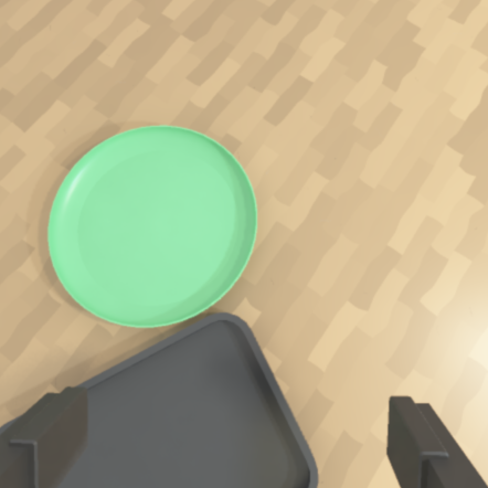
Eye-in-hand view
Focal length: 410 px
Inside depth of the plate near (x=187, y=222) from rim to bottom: 0.5in
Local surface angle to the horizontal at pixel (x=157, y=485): 0 deg
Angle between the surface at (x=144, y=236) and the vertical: 90 deg
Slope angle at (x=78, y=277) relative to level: 26 deg
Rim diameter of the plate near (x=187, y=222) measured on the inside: 6.4in
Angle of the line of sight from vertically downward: 13 deg
